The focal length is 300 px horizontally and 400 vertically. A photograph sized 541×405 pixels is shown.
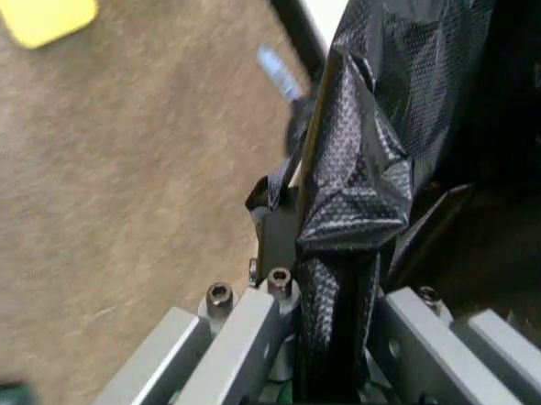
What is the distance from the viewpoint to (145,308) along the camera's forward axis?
13.40 inches

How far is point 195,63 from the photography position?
378mm

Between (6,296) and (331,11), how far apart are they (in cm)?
44.4

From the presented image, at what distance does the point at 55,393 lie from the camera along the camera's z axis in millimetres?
283

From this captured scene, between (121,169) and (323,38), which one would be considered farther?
(323,38)

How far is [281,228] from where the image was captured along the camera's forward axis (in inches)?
4.77

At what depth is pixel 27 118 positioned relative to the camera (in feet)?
0.88

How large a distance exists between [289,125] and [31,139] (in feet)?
1.09

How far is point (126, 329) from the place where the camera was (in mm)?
326

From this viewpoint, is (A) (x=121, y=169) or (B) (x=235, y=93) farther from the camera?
(B) (x=235, y=93)

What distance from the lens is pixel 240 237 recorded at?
42.8 cm

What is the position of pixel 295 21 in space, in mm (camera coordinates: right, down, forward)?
(39, -207, 453)

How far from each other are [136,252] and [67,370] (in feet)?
0.34

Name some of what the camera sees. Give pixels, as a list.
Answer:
- garbage bag (370, 159)

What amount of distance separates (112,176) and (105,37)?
108 millimetres

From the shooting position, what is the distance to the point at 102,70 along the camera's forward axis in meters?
0.31

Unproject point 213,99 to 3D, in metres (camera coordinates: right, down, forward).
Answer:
(-0.075, -0.102, 0.397)

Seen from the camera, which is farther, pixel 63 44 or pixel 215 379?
pixel 63 44
